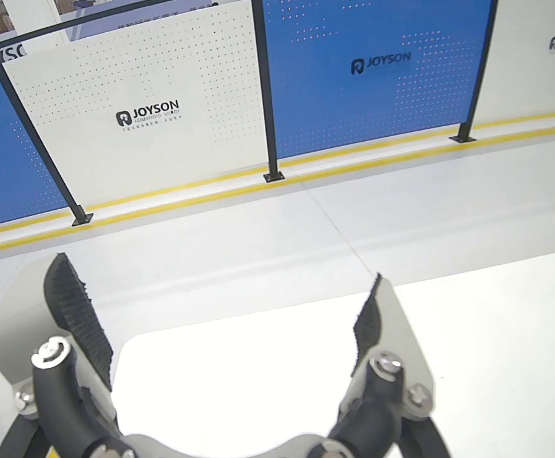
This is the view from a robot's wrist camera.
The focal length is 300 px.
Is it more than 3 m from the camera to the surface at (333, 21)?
no

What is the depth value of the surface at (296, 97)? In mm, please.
1980 mm

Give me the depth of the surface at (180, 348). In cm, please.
41.0 cm

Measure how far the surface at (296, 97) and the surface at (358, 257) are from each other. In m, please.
1.117 m

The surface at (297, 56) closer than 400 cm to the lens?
yes

